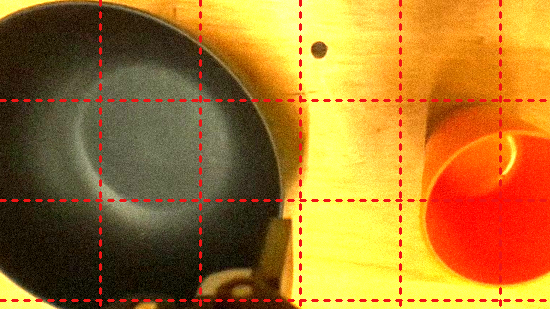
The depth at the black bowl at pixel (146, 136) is 34 cm.
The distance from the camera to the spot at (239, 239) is 32 cm.
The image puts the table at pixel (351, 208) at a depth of 33 cm.
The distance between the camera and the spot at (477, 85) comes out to 29 cm.
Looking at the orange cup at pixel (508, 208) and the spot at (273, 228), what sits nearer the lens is the spot at (273, 228).
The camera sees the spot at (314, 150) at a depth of 32 cm.
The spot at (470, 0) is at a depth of 28 cm.
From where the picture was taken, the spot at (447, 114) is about 30 cm away.
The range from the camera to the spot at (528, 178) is 27 cm.
